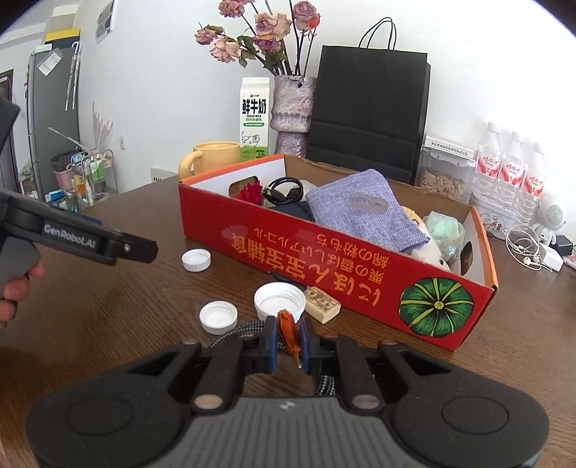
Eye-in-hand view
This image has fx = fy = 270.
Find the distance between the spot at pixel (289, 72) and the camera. 21.4 inches.
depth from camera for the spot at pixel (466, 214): 12.8 inches.
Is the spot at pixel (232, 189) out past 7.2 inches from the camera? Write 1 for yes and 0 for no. 1
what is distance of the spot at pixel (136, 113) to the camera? 44.6 inches.
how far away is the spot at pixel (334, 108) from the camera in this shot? 20.9 inches.
